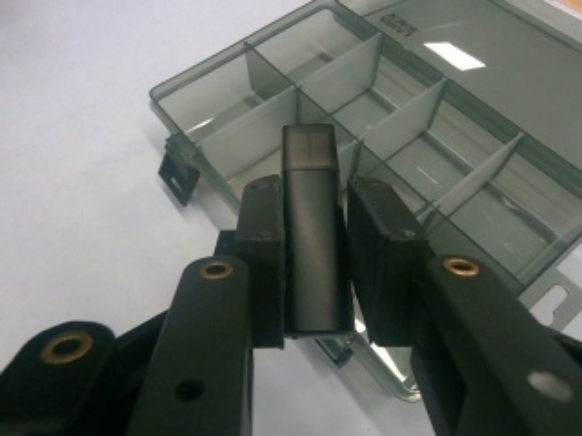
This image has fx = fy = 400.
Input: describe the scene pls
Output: A black two-finger gripper reaches in from the bottom of the view, with a dark oblong item between its fingers. Behind it, an open see-through case with a grey-green tint and several compartments sits at an angle on a white surface. The compartments look empty, and light reflects off the lid.
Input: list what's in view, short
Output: Gripper fingers, a black oblong object, a clear divided box, a white surface
Input: Has the grey plastic box near (466, 155) got more than 500 mm of space between it and the camera? Reply YES or NO.
Output: NO
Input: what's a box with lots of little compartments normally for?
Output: It's normally used to store and sort small parts or other small items.
